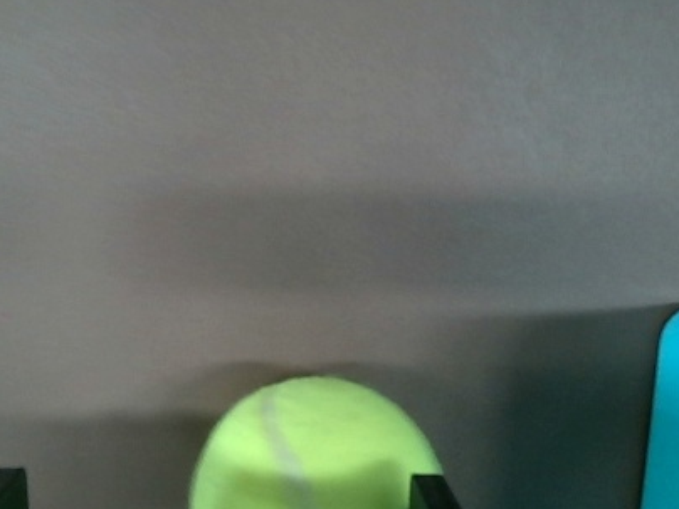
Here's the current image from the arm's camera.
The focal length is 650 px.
### depth of pixel 357,266
Tell me briefly.
About 20.9 cm from the camera.

### What's the camera depth reading for pixel 301,209? Tell me briefly.
Its depth is about 20.3 cm.

### If I'm looking through this camera, how far away is pixel 634,504? Tell me briefly.
Its depth is about 24.2 cm.

### distance from camera to the ball near 313,506? Tell me briefly.
Roughly 16.7 cm from the viewpoint.

### dist the ball near 313,506 to pixel 610,178? Tell me briefly.
approx 14.1 cm

### depth from camera for pixel 610,178
Tell me briefly.
Approximately 22.2 cm.

